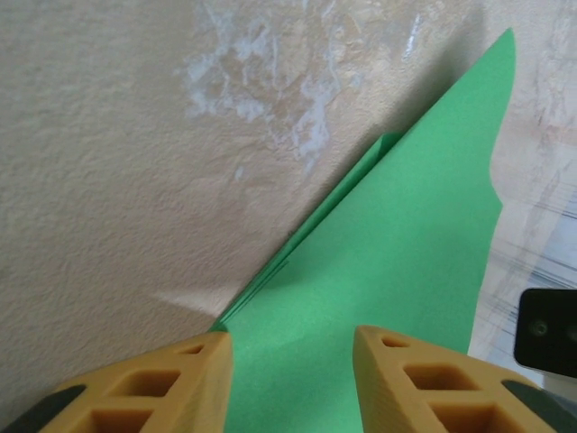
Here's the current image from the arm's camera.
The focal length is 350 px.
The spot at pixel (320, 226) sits 99 mm from the camera.
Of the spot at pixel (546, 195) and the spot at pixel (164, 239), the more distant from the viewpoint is the spot at pixel (546, 195).
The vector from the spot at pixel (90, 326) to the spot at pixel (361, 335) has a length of 59 mm.
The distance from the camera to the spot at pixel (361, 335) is 85 mm.
